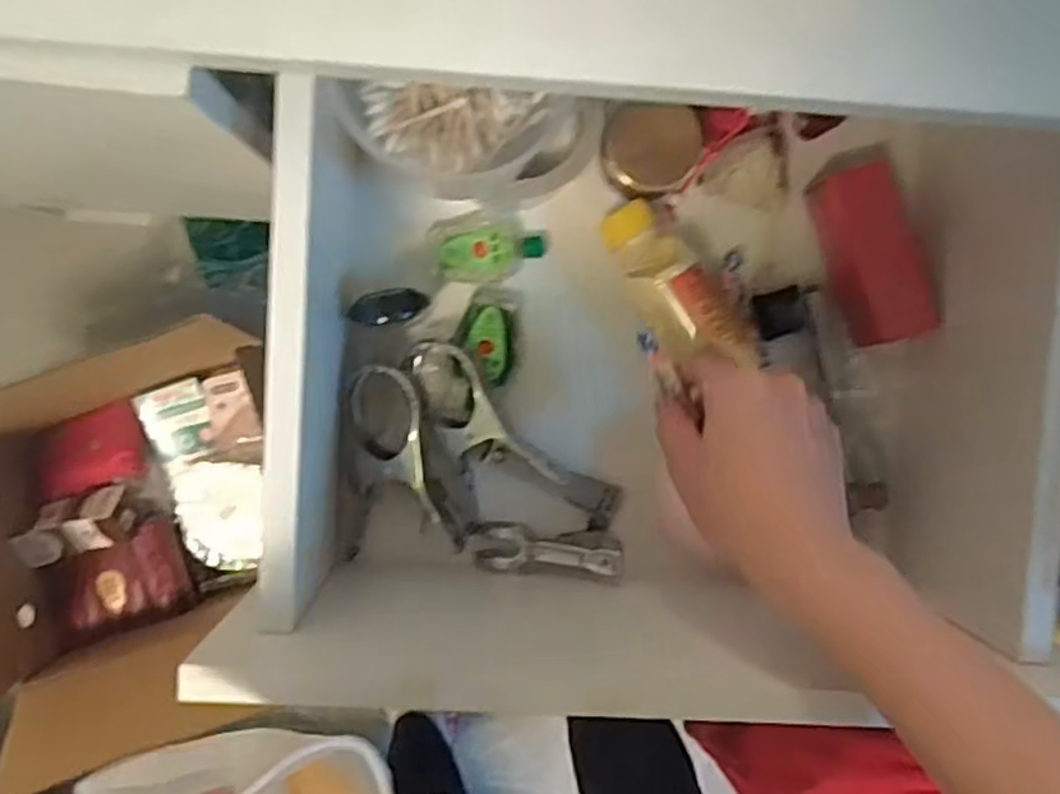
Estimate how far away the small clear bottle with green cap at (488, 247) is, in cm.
46.1
